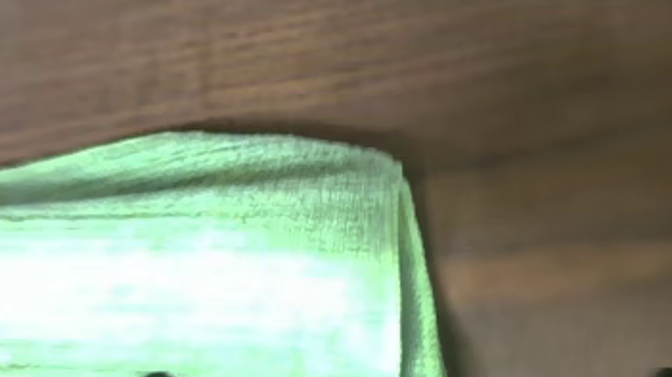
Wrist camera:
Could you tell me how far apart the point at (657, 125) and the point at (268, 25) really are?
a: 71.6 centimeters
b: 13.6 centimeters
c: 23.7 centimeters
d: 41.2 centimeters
b
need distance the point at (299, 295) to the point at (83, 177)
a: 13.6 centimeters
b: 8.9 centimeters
b
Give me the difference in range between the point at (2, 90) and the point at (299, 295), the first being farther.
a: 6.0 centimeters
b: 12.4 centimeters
a
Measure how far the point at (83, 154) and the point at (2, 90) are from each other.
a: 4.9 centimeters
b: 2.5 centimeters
a
